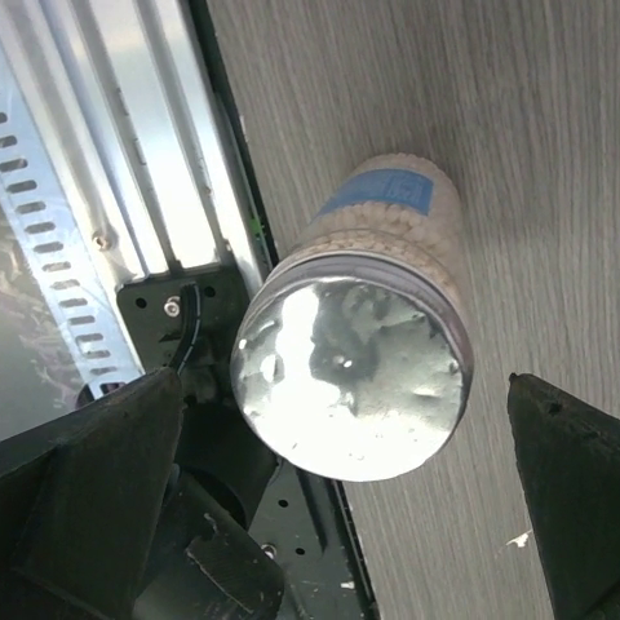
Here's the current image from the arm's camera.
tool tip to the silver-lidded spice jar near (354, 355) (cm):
2.5
